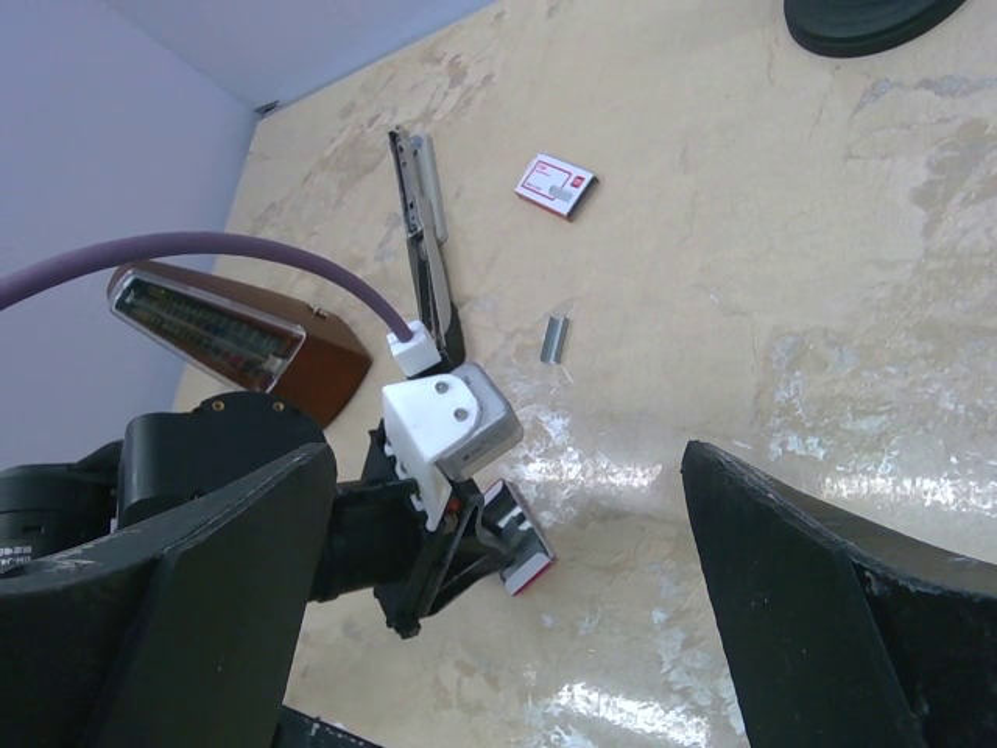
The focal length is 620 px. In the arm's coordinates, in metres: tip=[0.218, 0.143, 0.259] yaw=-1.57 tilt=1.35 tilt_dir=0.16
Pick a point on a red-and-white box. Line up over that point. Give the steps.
Red-and-white box: at (555, 186)
Where the gripper would land: (770, 567)
Offset right in the image ≈ -0.108 m
Offset up in the image ≈ 0.303 m
Image right, in the arm's axes = (cos(yaw), sin(yaw)) = (cos(-1.57), sin(-1.57)) = (0.001, -1.000)
Image up, in the arm's axes = (-sin(yaw), cos(yaw)) = (1.000, 0.001)
Move = offset right × image right + offset up × image up = -0.108 × (0.001, -1.000) + 0.303 × (1.000, 0.001) = (0.303, 0.108) m
Target = tip + move = (0.218, 0.143) + (0.303, 0.108) = (0.521, 0.251) m
Distance to move = √(0.303² + 0.108²) = 0.322 m
Lined up before moving (within 0.02 m)? 0.322 ≥ 0.02, so no
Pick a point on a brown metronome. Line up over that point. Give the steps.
Brown metronome: at (257, 338)
Where the gripper would land: (770, 567)
Offset right in the image ≈ -0.352 m
Offset up in the image ≈ 0.202 m
Image right, in the arm's axes = (cos(yaw), sin(yaw)) = (cos(-1.57), sin(-1.57)) = (0.001, -1.000)
Image up, in the arm's axes = (-sin(yaw), cos(yaw)) = (1.000, 0.001)
Move = offset right × image right + offset up × image up = -0.352 × (0.001, -1.000) + 0.202 × (1.000, 0.001) = (0.202, 0.352) m
Target = tip + move = (0.218, 0.143) + (0.202, 0.352) = (0.420, 0.495) m
Distance to move = √(0.202² + 0.352²) = 0.406 m
Lined up before moving (within 0.02 m)? 0.406 ≥ 0.02, so no
